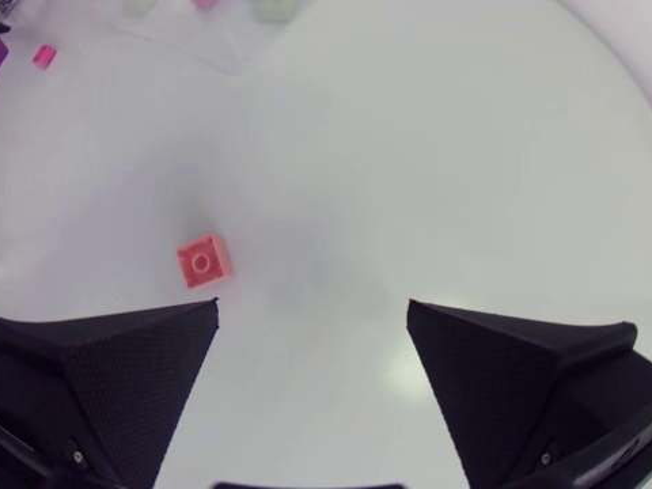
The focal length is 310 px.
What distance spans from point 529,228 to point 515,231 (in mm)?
15

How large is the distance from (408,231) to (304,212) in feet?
0.249

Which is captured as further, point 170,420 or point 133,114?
point 133,114

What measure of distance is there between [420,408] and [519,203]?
0.596ft

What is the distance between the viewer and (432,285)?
0.215m

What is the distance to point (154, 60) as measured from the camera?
0.238 meters

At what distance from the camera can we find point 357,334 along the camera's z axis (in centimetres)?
21.3

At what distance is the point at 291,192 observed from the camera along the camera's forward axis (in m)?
0.223

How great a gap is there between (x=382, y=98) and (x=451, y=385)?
219 millimetres

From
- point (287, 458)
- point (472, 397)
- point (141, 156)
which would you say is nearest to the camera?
point (472, 397)

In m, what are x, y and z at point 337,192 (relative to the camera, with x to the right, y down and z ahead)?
(0.008, -0.038, 0.222)

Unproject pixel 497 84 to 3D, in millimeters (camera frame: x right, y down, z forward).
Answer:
(162, -146, 227)

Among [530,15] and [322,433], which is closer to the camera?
[322,433]

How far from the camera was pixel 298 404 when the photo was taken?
0.688 ft

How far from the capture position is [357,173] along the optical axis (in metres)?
0.223

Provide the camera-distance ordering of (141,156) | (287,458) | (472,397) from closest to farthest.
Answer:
(472,397)
(287,458)
(141,156)

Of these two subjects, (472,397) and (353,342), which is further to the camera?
(353,342)

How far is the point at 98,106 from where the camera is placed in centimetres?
23.6

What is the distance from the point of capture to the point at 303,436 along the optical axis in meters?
0.207

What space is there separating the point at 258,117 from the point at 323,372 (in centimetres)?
20.3

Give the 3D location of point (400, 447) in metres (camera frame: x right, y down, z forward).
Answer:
(0.060, 0.163, 0.204)

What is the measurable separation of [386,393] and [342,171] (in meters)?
0.168

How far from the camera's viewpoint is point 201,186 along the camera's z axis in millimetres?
225
